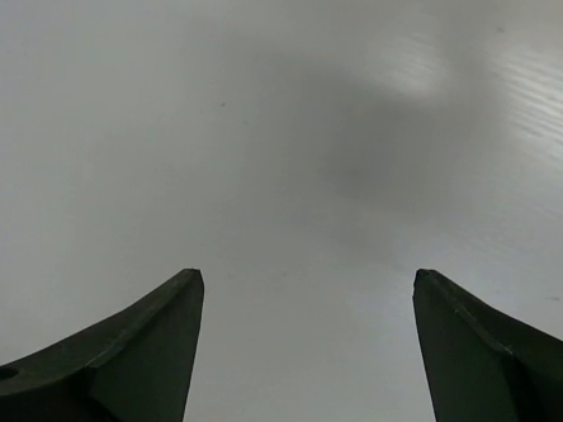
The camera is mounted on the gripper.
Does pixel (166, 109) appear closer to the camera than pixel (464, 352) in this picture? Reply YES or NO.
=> NO
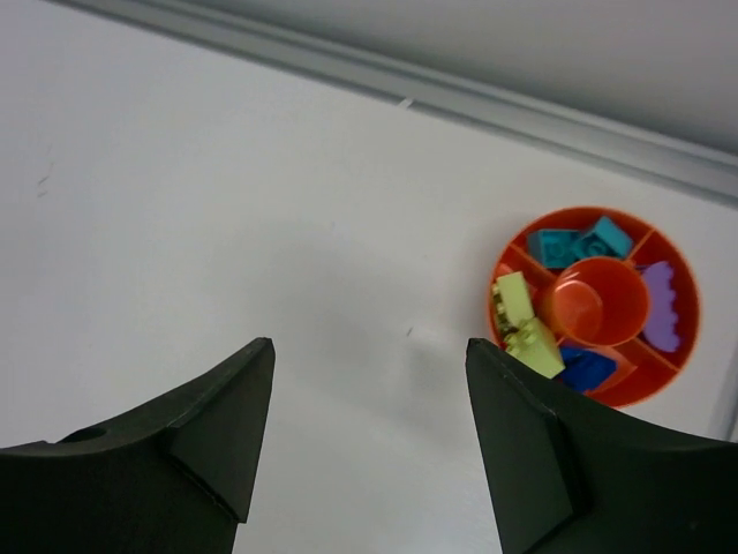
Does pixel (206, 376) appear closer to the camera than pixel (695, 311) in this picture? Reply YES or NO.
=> YES
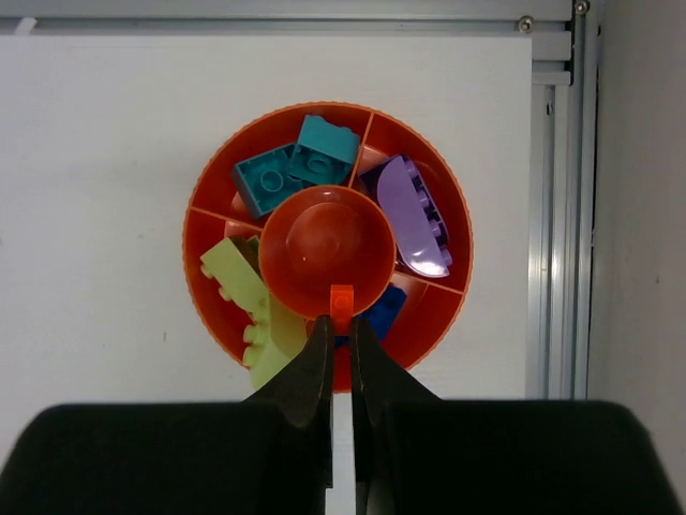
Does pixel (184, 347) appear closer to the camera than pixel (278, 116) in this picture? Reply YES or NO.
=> NO
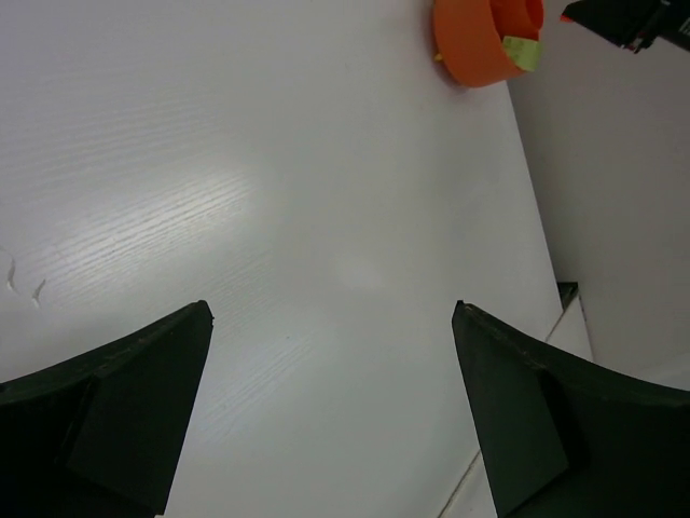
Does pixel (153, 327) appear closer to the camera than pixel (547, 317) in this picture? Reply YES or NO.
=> YES
